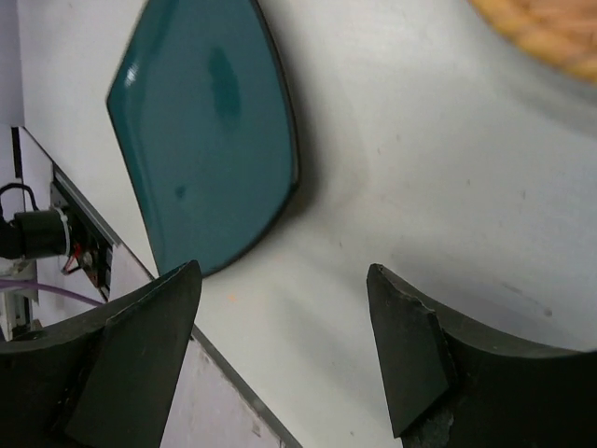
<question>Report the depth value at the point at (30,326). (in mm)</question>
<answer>Estimated at 904 mm.</answer>
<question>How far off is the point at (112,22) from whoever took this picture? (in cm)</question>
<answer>Maybe 33.0 cm.</answer>
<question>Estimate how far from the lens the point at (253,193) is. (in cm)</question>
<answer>That's 19.4 cm.</answer>
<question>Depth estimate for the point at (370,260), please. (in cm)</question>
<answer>I'd say 17.0 cm.</answer>
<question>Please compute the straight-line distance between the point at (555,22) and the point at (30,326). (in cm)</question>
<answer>Roughly 113.5 cm in a straight line.</answer>
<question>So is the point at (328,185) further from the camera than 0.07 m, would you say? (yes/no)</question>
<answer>Yes.</answer>
